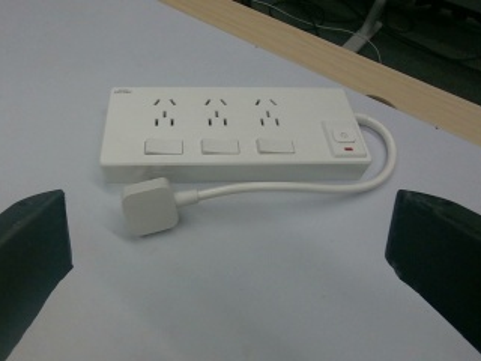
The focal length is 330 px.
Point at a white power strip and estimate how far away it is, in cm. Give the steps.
Location: (229, 134)
Endpoints: (104, 135), (363, 135)
Size in pixels = 363 - 104 = 259 px
True size ≈ 21.2 cm
Distance = focal length · true size / size in pixels = 330 · 21.2 / 259 = 27.0 cm
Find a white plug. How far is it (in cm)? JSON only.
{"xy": [149, 206], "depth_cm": 22.3}
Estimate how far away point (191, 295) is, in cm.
21.8
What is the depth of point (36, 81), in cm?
33.0
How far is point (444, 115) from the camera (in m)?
0.358
